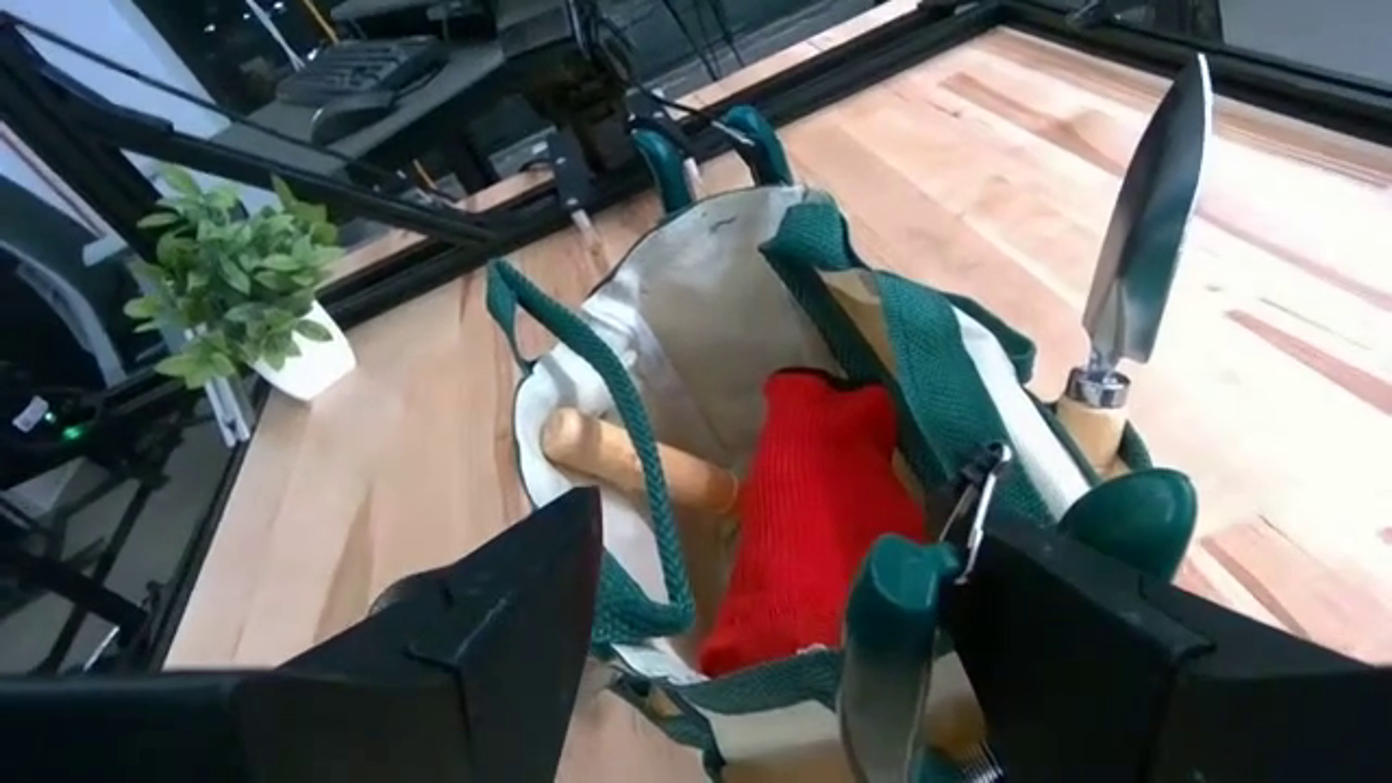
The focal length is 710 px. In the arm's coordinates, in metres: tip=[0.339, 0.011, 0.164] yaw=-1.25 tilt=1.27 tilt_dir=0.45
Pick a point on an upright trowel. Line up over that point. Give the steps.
Upright trowel: at (1145, 240)
Going straight down, the gripper lands: below the picture
Offset right in the picture ≈ 0.088 m
Offset up in the picture ≈ 0.079 m
Picture right, in the arm's axes = (cos(yaw), sin(yaw)) = (cos(-1.25), sin(-1.25)) = (0.315, -0.949)
Picture up, in the arm's axes = (-sin(yaw), cos(yaw)) = (0.949, 0.315)
Move = offset right * picture right + offset up * picture up = 0.088 * (0.315, -0.949) + 0.079 * (0.949, 0.315) = (0.103, -0.059) m
Target = tip + move = (0.339, 0.011) + (0.103, -0.059) = (0.442, -0.048) m
Distance to move = sqrt(0.103^2 + (-0.059)^2) = 0.119 m
Lined up before the move (within 0.02 m)? 0.119 >= 0.02, so no
